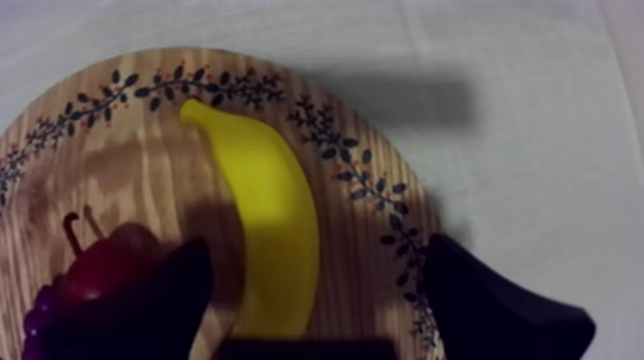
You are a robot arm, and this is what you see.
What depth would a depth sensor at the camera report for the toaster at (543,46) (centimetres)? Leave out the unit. No toaster in this image.
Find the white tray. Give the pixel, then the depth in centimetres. No white tray visible.
Do you see a banana anywhere? (Y/N) Y.
What's the range from the camera to the surface at (111,95) (centimetres)? Leave out the unit. 16.5
